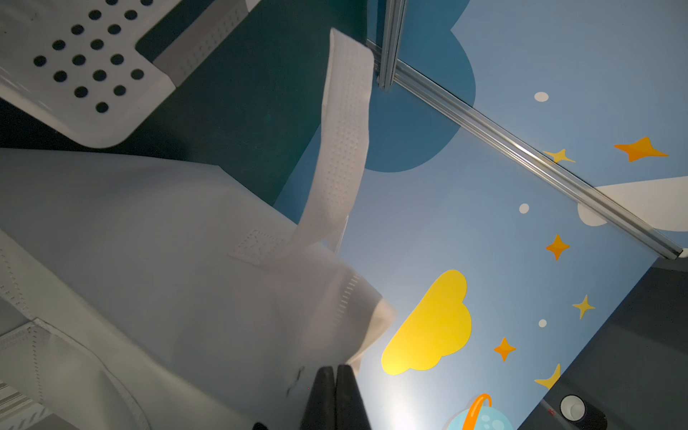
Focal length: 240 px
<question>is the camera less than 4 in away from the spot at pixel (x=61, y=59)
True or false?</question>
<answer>false</answer>
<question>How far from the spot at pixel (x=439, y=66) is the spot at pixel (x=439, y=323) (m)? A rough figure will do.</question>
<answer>0.58 m</answer>
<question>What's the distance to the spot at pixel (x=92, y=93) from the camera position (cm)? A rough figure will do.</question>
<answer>14 cm</answer>
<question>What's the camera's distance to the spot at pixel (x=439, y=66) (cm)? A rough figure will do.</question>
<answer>54 cm</answer>
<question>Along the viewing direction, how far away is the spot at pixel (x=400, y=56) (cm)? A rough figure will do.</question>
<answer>58 cm</answer>
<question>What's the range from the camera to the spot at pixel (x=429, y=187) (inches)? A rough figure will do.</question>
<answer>24 in</answer>
